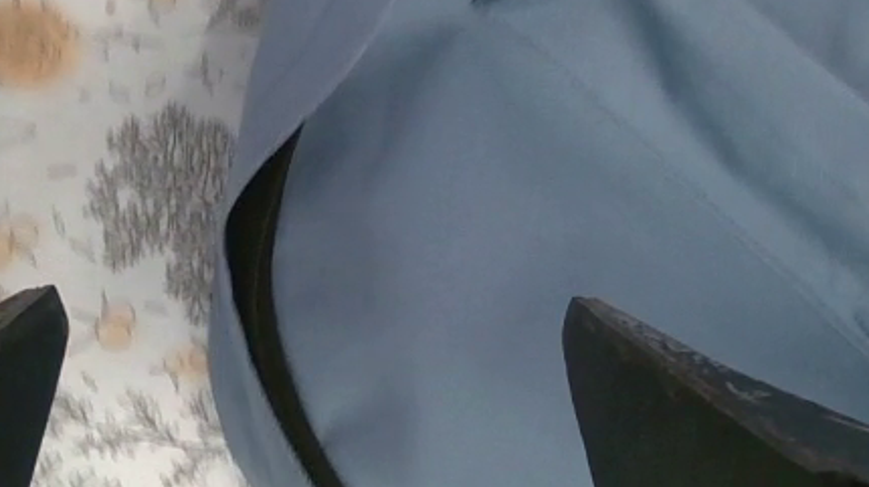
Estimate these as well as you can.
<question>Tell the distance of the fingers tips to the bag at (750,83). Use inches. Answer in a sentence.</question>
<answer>The separation between the fingertips and the bag at (750,83) measures 7.2 in.</answer>
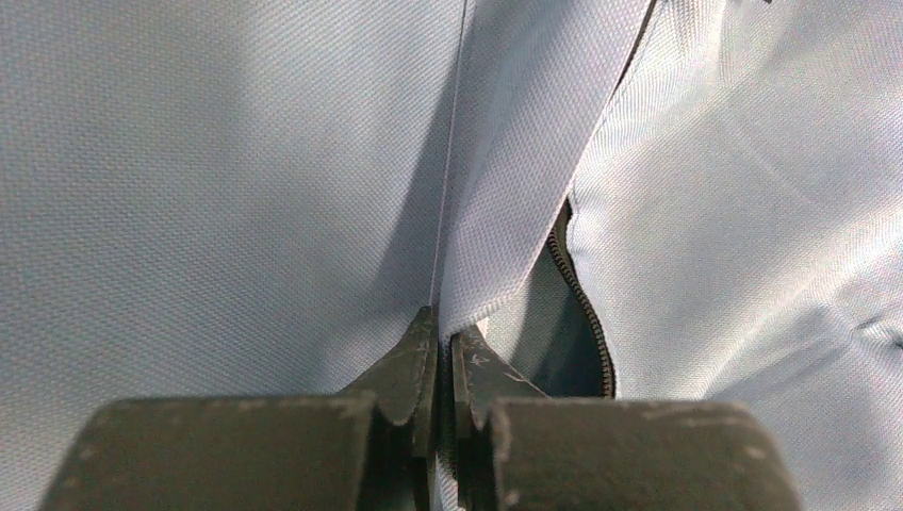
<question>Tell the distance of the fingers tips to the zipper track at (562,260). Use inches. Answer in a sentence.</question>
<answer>The separation between the fingertips and the zipper track at (562,260) measures 1.7 in.</answer>
